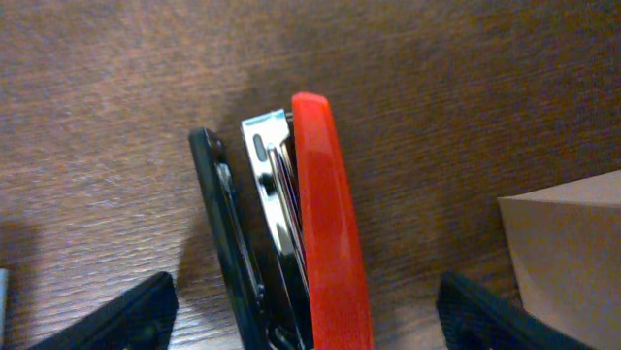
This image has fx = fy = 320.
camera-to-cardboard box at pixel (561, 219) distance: 78 millimetres
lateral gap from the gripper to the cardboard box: right 64 millimetres
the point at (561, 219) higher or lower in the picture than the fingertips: higher
